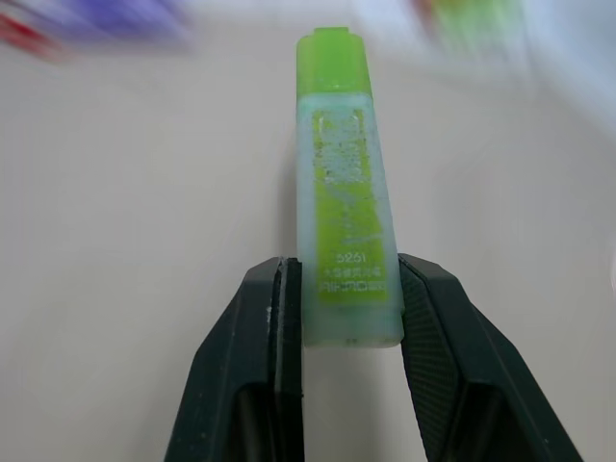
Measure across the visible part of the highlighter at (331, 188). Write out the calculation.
Real size: about 2.4 cm
Edges: (296, 191), (386, 185)
Size in the image = sqrt((386 - 296)^2 + (191 - 185)^2) = 90 px
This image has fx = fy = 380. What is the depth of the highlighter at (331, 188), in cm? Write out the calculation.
Distance = focal length * real size / size in the image = 380 * 2.4 / 90 = 10.1 cm
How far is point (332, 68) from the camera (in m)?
0.121
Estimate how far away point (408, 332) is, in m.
0.081
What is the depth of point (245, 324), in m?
0.067
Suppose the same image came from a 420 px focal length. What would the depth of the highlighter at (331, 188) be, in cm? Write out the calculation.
Distance = focal length * real size / size in the image = 420 * 2.4 / 90 = 11.2 cm
